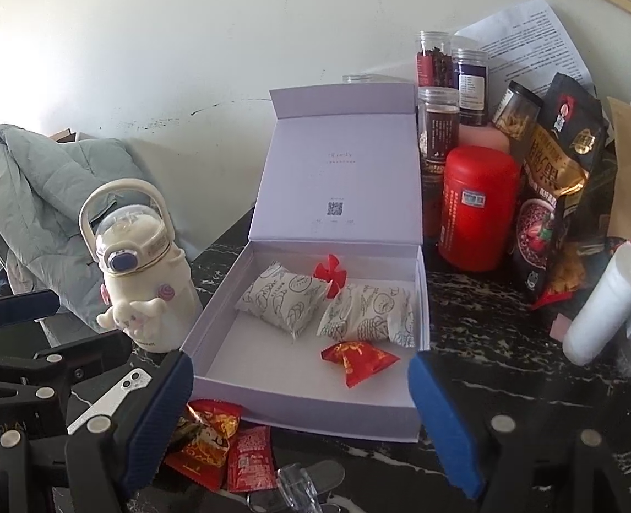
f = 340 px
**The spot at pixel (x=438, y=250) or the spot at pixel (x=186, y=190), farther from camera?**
the spot at pixel (x=186, y=190)

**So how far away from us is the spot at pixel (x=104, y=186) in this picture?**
27.8 cm

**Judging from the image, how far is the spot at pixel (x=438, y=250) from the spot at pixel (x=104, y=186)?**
44.7 cm

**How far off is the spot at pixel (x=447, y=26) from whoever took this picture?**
44.7 cm

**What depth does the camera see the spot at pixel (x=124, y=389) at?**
31.1 cm

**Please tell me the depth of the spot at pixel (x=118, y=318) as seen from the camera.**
29.8 cm

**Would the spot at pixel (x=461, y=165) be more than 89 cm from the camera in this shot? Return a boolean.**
false

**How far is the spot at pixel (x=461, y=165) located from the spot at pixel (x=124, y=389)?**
47.4 cm

